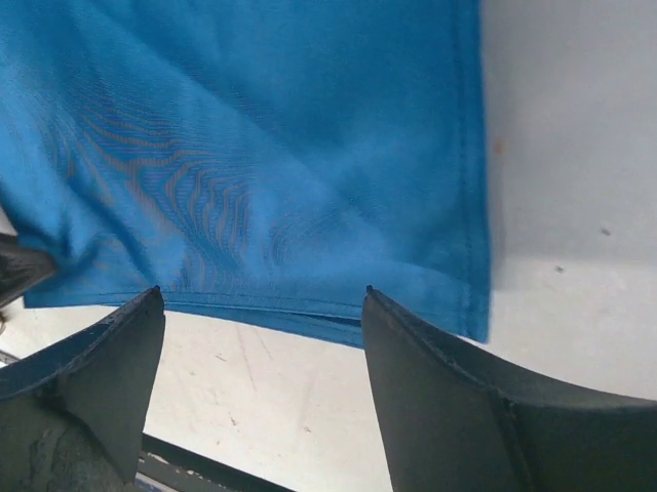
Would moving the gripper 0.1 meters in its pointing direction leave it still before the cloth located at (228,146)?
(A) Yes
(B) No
(B) No
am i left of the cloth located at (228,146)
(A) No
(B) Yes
(A) No
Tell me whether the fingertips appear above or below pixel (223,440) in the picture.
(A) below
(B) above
(B) above
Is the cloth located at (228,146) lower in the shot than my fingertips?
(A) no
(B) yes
(A) no
